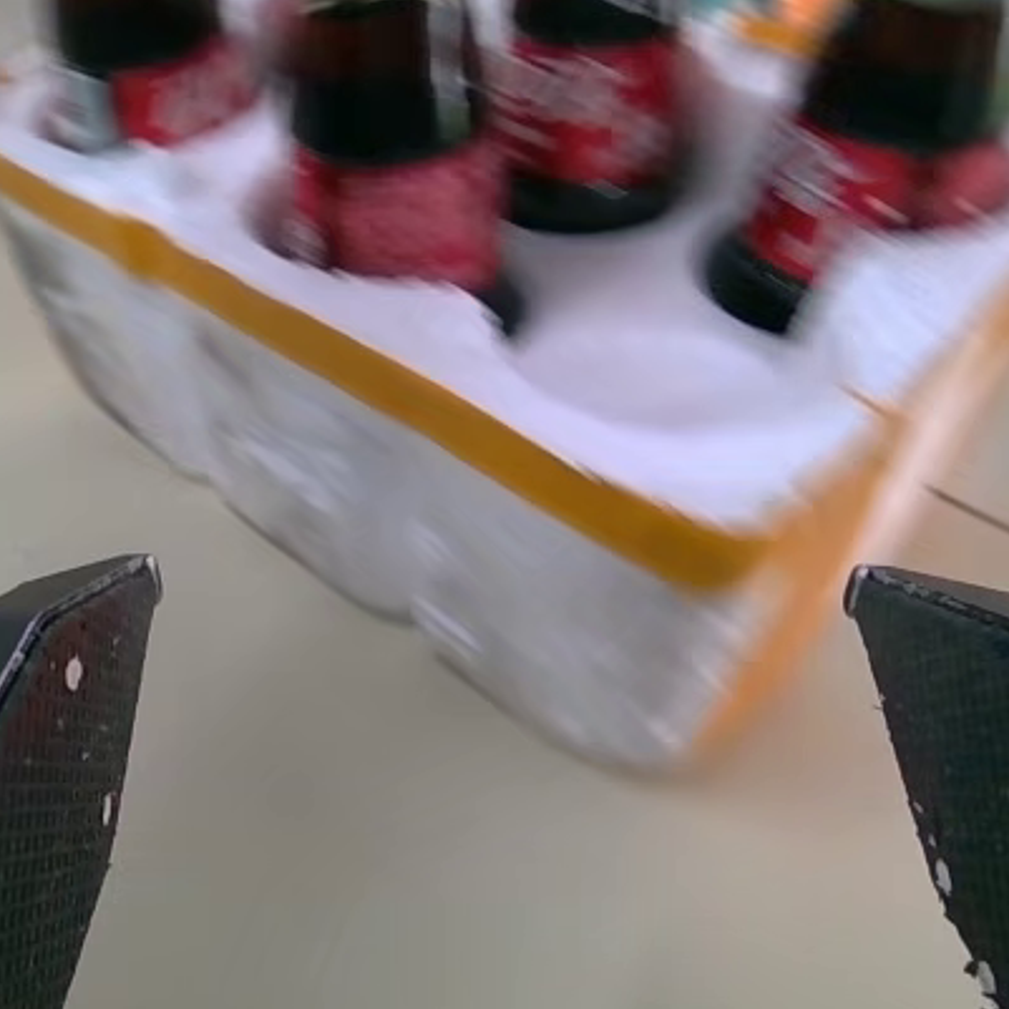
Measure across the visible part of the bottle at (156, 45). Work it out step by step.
True span ~ 4.5 cm
Endpoints: (54, 45), (235, 45)
Span in the image = 235 - 54 = 181 px
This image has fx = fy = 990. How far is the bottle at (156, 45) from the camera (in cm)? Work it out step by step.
Distance = focal length * true span / span in the image = 990 * 4.5 / 181 = 24.6 cm
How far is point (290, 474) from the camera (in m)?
0.244
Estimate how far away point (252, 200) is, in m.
0.229
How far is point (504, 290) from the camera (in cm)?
23.9
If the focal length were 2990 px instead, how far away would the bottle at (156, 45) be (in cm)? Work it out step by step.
Distance = focal length * true span / span in the image = 2990 * 4.5 / 181 = 74.3 cm
